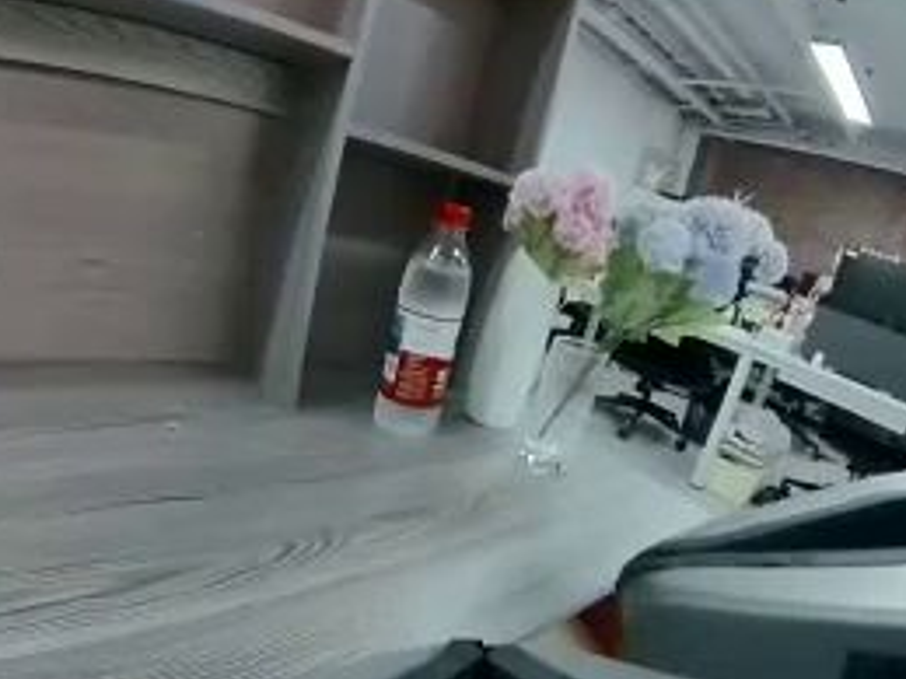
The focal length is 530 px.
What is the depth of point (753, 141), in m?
4.886
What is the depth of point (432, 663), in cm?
9.6
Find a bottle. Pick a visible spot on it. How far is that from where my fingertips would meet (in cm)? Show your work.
Where the fingertips would meet: at (520, 634), depth ≈ 11.0 cm
Bottle: at (425, 320), depth ≈ 48.1 cm
Forward = object depth − fingertip depth = 48.1 − 11.0 = 37.1 cm
Right of the fingertips ≈ -6.2 cm
Down from the fingertips ≈ -11.9 cm
Distance = √(forward² + right² + down²) = √(37.1² + (-6.2)² + (-11.9)²) = 39.5 cm
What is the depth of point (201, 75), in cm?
42.0
